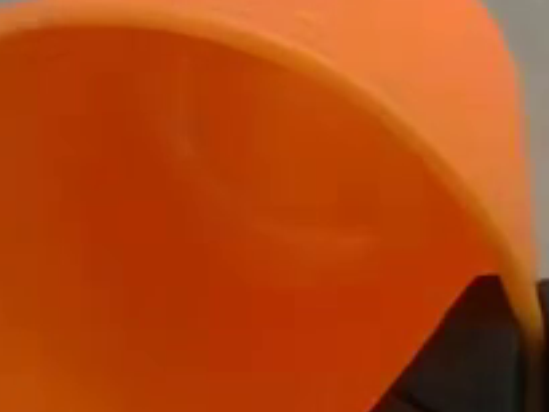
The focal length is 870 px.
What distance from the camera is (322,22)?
99 millimetres

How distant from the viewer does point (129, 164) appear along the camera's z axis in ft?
0.490

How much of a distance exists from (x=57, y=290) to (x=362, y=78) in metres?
0.071

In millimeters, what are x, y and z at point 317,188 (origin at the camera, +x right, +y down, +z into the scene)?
(8, -3, 156)

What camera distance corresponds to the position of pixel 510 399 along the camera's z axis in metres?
0.073

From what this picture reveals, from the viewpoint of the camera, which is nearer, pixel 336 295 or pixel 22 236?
pixel 22 236

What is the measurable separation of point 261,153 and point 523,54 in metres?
0.114

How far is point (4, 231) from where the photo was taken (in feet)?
0.438

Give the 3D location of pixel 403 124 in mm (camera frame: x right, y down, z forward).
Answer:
(13, -8, 90)

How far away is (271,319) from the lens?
0.158m

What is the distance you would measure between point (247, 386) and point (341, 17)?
7.1 centimetres

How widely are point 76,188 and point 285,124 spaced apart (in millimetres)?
35

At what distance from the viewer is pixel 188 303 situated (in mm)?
156

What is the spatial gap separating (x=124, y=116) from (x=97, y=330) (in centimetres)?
3.4

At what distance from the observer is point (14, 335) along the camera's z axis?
0.137 m

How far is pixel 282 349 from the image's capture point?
155 mm

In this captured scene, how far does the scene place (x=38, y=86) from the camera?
127 mm

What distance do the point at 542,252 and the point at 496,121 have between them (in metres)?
0.124

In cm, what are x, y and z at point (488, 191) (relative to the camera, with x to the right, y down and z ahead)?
(2.4, -0.2, 9.7)
